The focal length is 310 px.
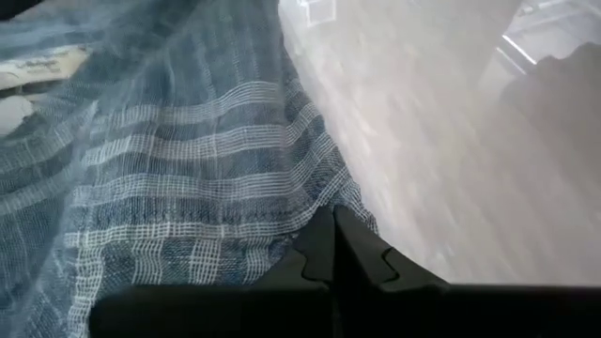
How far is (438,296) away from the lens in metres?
0.038

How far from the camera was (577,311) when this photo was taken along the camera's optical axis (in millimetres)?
34

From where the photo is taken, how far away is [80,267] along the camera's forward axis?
10.4cm

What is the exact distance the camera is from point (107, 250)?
0.105 metres

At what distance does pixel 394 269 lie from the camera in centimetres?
6.4

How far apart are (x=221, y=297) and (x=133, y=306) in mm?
10

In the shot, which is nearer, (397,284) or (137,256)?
(397,284)

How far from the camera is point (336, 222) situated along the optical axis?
0.091 metres

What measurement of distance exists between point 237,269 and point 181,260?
0.065 ft

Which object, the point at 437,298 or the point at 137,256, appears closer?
the point at 437,298

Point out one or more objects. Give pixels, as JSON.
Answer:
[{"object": "striped shirt", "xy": [323, 192]}]

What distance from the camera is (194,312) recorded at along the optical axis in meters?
0.035

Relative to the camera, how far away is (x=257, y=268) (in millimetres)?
108

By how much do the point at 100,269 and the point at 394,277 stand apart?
98 mm

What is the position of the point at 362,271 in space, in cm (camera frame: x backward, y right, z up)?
(-6.6, 1.3, -2.2)

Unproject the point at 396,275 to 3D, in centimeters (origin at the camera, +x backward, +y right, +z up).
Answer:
(-6.1, 1.9, -2.1)

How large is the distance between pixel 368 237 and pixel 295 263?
24 mm
